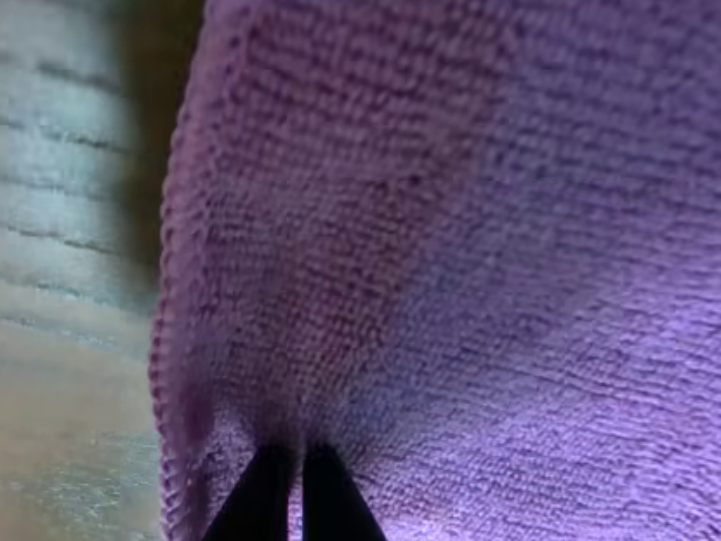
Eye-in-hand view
Prompt: What's the range from the camera to the point at <568, 282>? A rough figure will do.
Response: Around 8 centimeters

Prompt: distance camera the cloth seen at <515, 220>
A rough figure will do.
Response: Around 7 centimeters

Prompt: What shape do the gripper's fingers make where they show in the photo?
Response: Pointed, roughly triangular

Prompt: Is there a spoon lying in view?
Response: No, there is no spoon in view.

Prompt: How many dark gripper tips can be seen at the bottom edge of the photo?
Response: Two dark gripper tips can be seen.

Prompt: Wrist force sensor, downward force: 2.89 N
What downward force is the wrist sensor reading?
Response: 2.89 N

